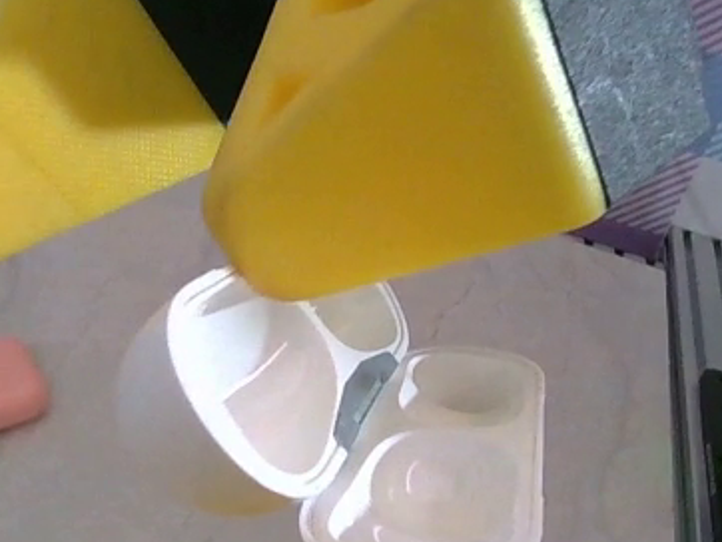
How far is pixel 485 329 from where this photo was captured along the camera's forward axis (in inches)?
22.04

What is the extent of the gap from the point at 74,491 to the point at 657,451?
0.349 m

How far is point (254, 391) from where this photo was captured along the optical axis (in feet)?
0.228

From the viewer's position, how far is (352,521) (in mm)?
67

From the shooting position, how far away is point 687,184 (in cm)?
71.3

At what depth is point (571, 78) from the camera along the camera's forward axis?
0.242 ft

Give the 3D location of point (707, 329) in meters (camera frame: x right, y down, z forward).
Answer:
(0.277, 0.047, 0.608)

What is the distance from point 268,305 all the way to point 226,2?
0.337ft

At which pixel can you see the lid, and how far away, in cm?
(284, 387), 7.4 cm

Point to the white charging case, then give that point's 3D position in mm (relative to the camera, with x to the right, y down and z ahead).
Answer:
(423,527), at (6, 22, 67)

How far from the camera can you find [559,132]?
0.248 ft

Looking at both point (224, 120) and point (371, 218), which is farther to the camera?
point (224, 120)

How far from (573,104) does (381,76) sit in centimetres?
1.9

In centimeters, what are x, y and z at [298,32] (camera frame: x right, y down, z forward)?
(-0.6, -2.3, 7.7)

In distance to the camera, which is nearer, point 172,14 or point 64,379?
point 172,14

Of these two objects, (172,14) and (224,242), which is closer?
(224,242)

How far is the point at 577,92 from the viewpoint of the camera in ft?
0.245

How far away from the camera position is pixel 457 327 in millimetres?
556

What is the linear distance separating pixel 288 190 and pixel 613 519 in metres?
0.425
